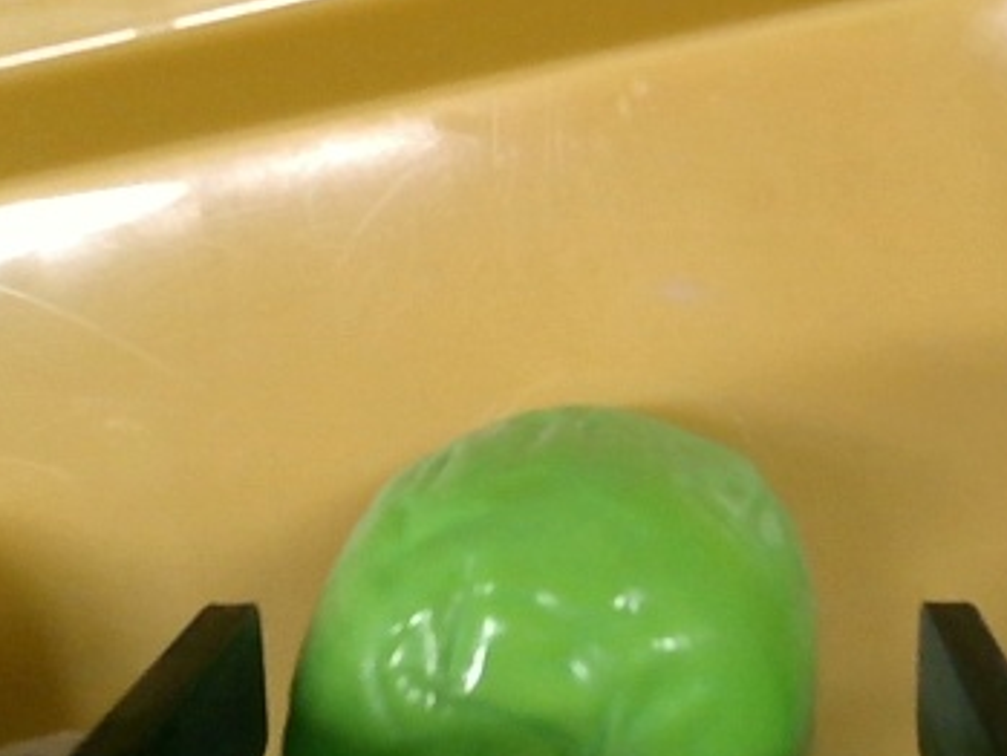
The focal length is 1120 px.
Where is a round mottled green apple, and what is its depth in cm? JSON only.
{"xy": [552, 662], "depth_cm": 12.5}
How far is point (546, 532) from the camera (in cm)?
13.1
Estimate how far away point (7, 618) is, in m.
0.196
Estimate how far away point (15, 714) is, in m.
0.196
